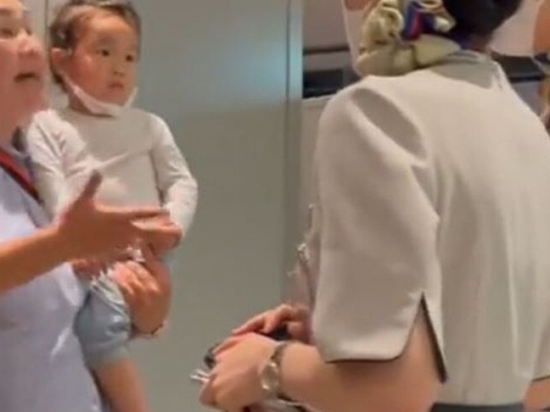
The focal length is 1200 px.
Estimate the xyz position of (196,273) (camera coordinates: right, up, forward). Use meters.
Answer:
(-0.19, -0.17, 2.95)

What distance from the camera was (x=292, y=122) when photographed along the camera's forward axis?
3.47m

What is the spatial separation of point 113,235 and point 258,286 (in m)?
1.72

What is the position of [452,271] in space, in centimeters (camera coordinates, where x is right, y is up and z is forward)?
(17, -6, 117)

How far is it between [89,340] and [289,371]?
773 millimetres

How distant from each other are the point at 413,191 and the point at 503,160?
0.13 m

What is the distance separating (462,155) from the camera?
1164 millimetres

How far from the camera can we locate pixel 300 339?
1283mm

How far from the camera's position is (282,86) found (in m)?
3.43

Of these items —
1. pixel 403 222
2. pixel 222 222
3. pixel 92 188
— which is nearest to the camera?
pixel 403 222

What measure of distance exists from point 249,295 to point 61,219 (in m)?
1.69

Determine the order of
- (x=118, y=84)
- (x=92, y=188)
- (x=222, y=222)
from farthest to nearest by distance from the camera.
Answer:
(x=222, y=222) > (x=118, y=84) > (x=92, y=188)

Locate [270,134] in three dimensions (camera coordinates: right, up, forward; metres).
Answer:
(-0.01, 0.20, 3.33)

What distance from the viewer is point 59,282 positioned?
1.72m

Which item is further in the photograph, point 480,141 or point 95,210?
point 95,210

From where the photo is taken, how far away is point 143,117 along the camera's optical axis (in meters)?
2.54

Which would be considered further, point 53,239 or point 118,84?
point 118,84

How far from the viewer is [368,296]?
1099mm

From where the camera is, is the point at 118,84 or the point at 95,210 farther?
the point at 118,84

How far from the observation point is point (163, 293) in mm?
2062

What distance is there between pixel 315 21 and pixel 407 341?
7.10m

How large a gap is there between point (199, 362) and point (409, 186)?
187cm

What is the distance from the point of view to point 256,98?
326 cm
